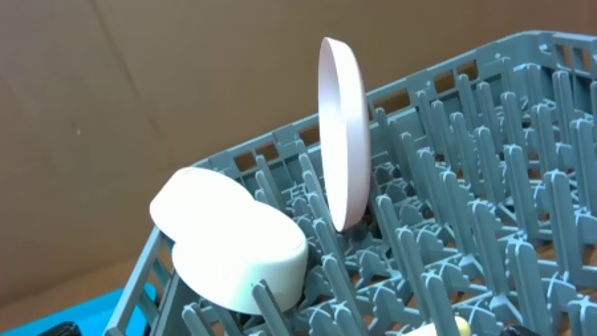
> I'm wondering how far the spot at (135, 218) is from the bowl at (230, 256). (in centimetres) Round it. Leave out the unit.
37
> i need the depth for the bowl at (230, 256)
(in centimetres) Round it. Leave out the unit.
33
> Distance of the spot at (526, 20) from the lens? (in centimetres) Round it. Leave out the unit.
58
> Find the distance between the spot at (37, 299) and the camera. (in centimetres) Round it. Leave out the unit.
65
